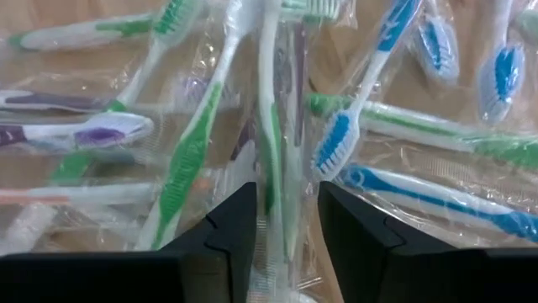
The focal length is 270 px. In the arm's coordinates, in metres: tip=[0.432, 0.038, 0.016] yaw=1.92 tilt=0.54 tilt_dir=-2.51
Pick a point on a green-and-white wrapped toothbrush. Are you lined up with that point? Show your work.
Green-and-white wrapped toothbrush: at (274, 152)
Going straight down, the gripper lands at: (295, 195)
Offset right in the image ≈ -0.008 m
Offset up in the image ≈ 0.017 m
Image right, in the arm's axes = (cos(yaw), sin(yaw)) = (cos(1.92), sin(1.92)) = (-0.342, 0.940)
Image up, in the arm's axes = (-sin(yaw), cos(yaw)) = (-0.940, -0.342)
Move = offset right × image right + offset up × image up = -0.008 × (-0.342, 0.940) + 0.017 × (-0.940, -0.342) = (-0.013, -0.013) m
Goal = tip + move = (0.432, 0.038) + (-0.013, -0.013) = (0.419, 0.025) m
Distance to move = √((-0.013)² + (-0.013)²) = 0.018 m
Lined up (within 0.02 m)? 0.018 < 0.02, so yes
